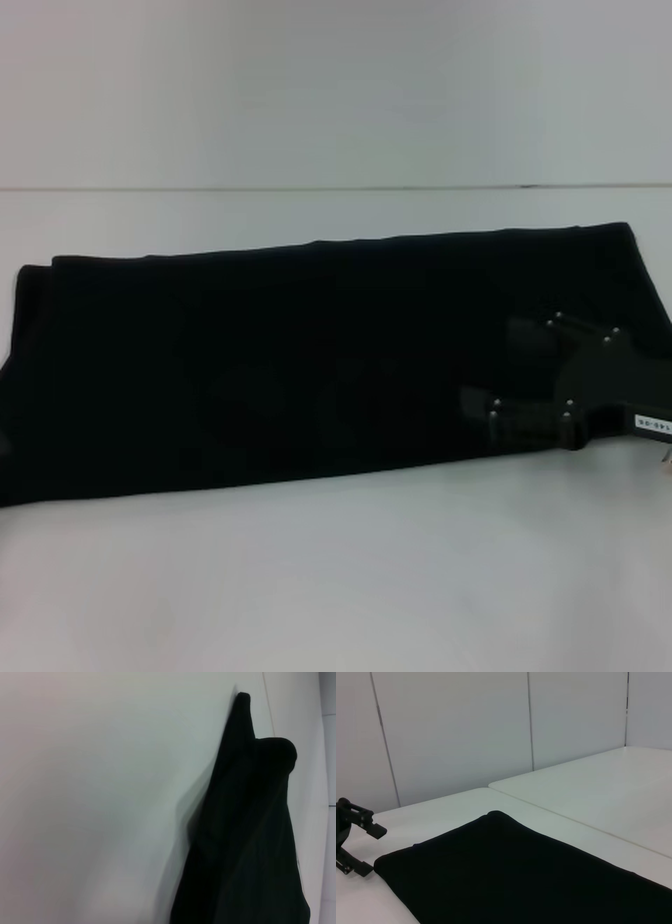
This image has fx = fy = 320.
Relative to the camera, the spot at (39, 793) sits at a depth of 11 centimetres.
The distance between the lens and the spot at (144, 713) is 17 centimetres.
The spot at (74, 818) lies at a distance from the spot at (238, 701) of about 22 centimetres.
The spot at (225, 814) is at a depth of 24 centimetres.
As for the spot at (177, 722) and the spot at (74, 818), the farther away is the spot at (177, 722).
